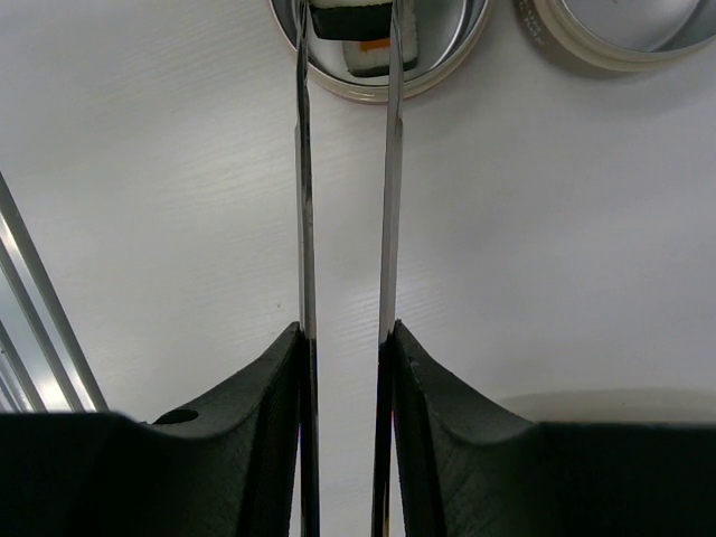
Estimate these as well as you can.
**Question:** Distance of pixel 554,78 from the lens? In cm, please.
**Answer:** 25.9 cm

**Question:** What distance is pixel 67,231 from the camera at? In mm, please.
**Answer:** 301 mm

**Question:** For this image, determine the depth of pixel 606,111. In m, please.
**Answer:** 0.262 m

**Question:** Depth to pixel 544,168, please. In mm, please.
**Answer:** 273 mm

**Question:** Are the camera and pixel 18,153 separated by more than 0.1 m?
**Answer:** yes

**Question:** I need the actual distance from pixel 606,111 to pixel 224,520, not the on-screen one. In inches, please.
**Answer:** 11.6 in

